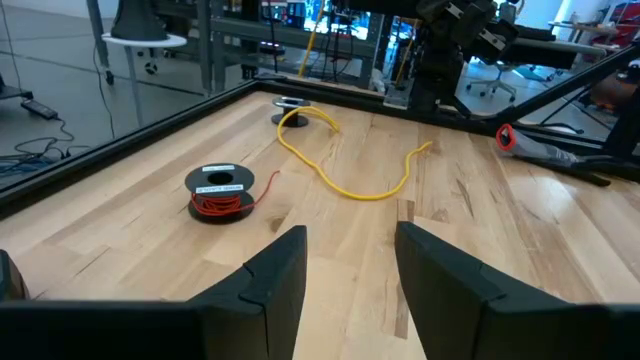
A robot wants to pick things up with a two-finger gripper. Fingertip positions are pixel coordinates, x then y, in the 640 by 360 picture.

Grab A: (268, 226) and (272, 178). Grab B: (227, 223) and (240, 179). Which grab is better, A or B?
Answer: B

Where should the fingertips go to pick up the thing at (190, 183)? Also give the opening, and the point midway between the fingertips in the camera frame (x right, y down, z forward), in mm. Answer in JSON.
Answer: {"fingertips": [[175, 201], [264, 196]], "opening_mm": 88, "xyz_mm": [-105, 16, 337]}

